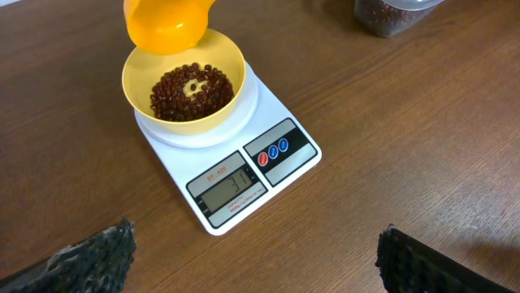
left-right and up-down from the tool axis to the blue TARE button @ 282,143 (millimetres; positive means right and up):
(25, -57)
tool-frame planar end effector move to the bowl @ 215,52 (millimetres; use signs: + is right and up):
(-50, 37)
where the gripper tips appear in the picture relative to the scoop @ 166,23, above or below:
below
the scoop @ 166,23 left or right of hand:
left
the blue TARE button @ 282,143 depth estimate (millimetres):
302
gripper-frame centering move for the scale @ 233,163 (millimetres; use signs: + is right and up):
(-29, -71)
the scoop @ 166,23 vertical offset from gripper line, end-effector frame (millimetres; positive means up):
69
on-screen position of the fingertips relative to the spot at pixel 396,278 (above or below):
above
